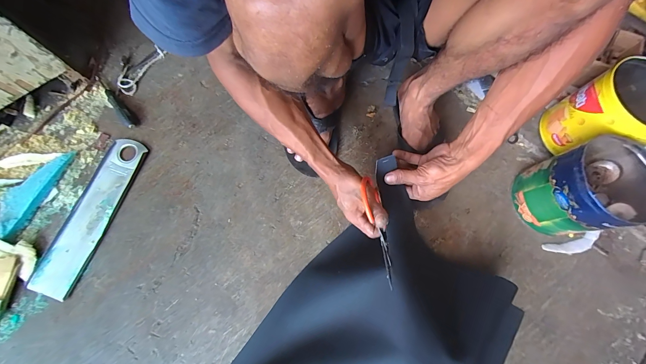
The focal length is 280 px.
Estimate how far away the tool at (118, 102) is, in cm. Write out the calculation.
Edge pixels: (96, 78), (137, 125)
Actual size parallel to the image plane ≈ 13.1 cm
Apparent size = √((137 - 96)² + (125 - 78)²) = 62 px
Depth = focal length · actual size / apparent size = 280 · 13.1 / 62 = 59.2 cm
